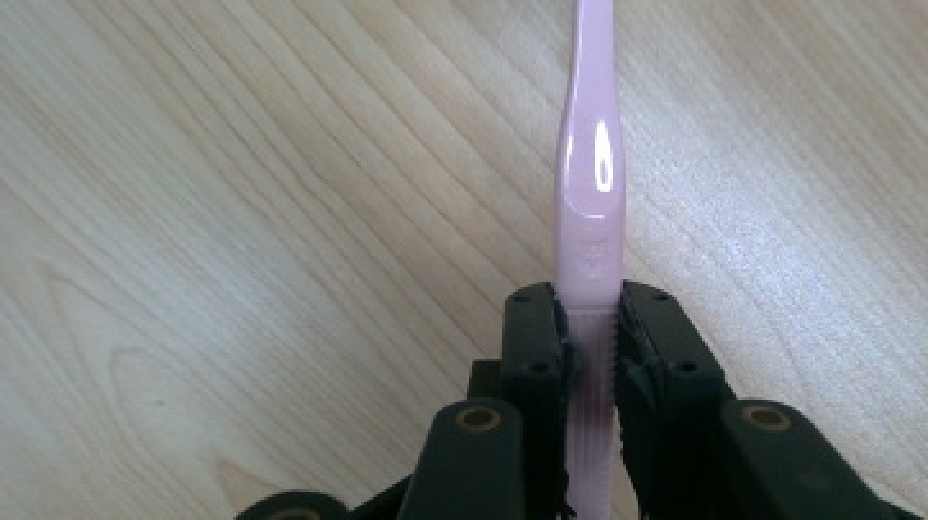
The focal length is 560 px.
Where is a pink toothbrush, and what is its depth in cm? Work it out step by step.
Location: (588, 275)
Opposite edges: (559, 296), (618, 297)
Span in pixels = √((618 - 559)² + (297 - 296)²) = 59 px
True span ≈ 1.0 cm
Distance = focal length × true span / span in pixels = 560 × 1.0 / 59 = 9.5 cm
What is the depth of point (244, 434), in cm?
15.2
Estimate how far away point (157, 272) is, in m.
0.152
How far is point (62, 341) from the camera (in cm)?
15.5
